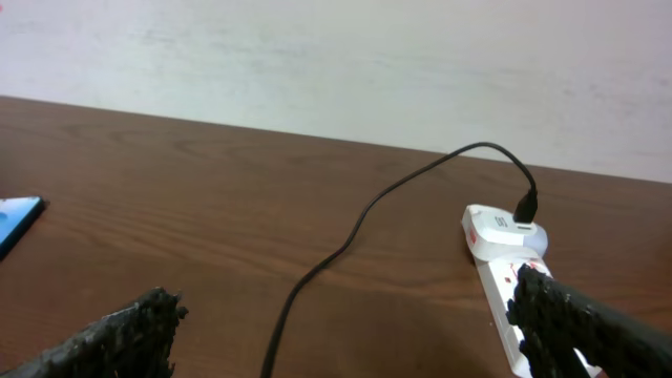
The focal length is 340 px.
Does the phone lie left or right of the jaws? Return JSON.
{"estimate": "left"}
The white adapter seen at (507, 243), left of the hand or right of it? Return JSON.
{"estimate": "right"}
